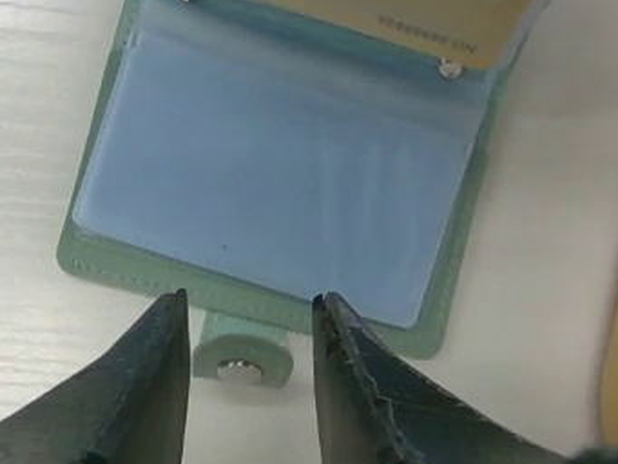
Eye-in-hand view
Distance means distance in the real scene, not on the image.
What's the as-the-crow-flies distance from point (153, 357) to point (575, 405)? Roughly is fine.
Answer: Best guess: 0.15 m.
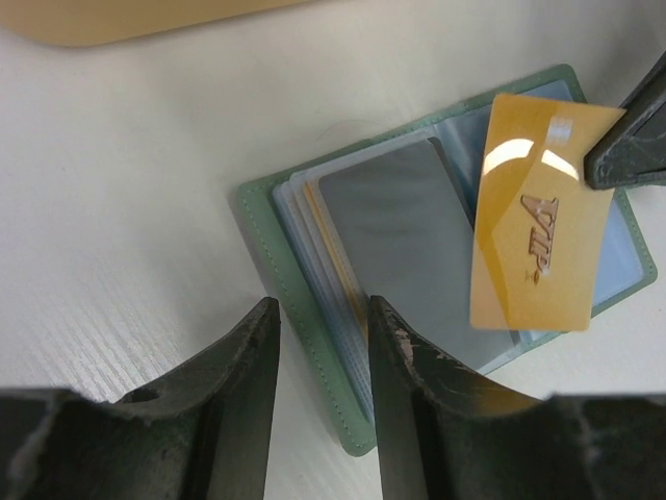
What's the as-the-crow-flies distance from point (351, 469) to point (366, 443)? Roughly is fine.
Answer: Best guess: 0.01 m.
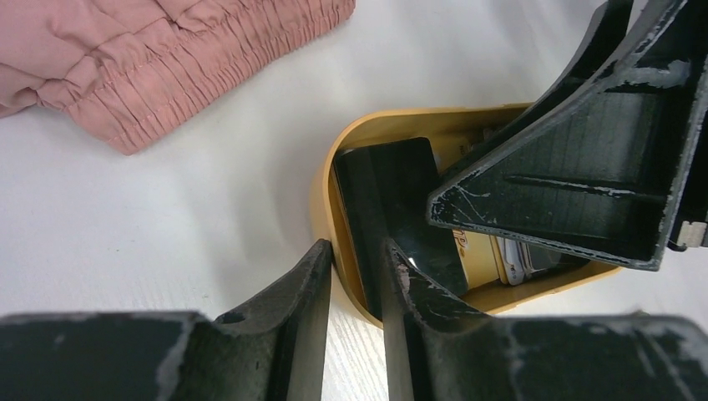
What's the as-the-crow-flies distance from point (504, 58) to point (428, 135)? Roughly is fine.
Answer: Best guess: 0.11 m.
